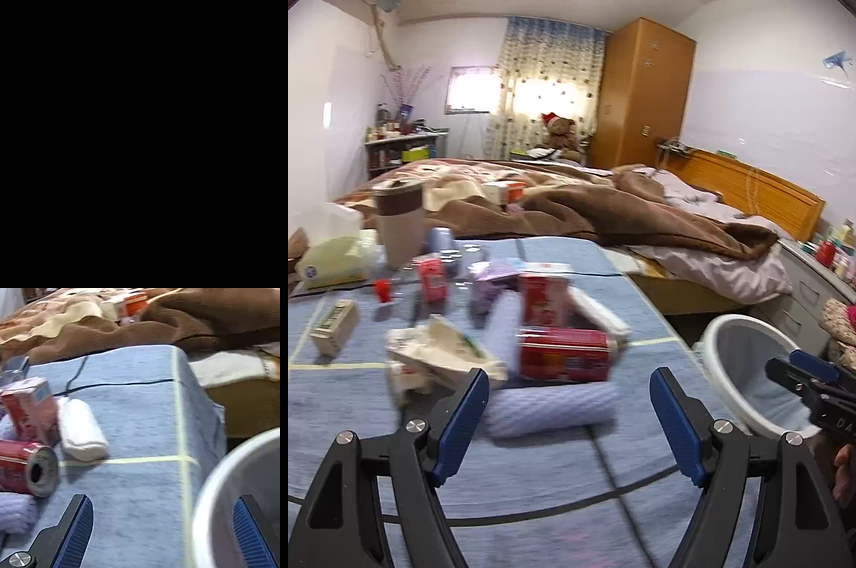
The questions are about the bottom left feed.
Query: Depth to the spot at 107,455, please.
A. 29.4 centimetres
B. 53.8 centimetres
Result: A
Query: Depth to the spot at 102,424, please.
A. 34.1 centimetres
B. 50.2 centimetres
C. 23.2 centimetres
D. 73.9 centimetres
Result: A
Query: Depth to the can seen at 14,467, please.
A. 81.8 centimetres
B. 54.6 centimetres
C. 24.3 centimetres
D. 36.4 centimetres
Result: C
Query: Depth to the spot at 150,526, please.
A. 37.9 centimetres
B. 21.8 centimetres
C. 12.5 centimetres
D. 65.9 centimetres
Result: B
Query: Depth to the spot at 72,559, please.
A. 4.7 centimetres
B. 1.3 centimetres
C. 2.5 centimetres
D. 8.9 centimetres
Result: D
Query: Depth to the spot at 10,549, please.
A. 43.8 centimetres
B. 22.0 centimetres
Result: B
